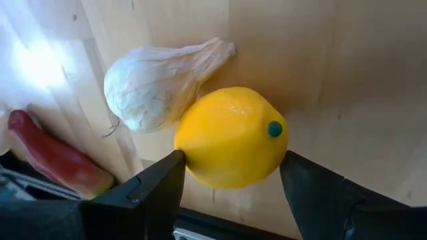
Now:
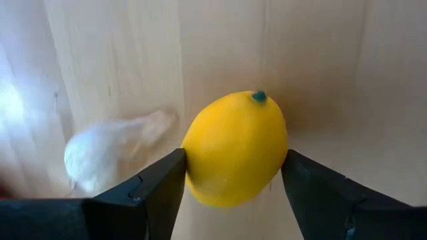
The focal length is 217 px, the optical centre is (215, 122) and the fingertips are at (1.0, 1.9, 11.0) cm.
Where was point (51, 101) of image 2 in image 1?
[71, 25]
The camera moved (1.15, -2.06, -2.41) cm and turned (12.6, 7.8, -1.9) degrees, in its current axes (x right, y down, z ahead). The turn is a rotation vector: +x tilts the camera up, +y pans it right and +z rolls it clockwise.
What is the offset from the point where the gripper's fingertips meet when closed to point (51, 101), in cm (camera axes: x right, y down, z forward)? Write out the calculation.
Same point in image 1: (71, 25)
Lens distortion: small
With the camera's turn undone = (71, 25) rotated by (-12.6, -7.8, 1.9) degrees = (40, 66)
Parallax in y = 66 - 101 = -35 px
Pixels from centre = 66 - 122 = -56 px
Depth = (focal length * move down - pixels from centre * move ahead) / parallax = (217 * (-2.06) - (-56) * (-2.41)) / (-35) = (-447.02 - 134.96) / (-35) = -581.98 / (-35) = 16.6 cm
Right of the camera ≈ -12.7 cm
Down from the camera ≈ -1.6 cm
Offset = (right, down, depth) - fingertips = (-12.7, -1.6, 16.6) - (1.0, 1.9, 11.0) = (-13.7, -3.5, 5.6) cm
Between the fingers? no
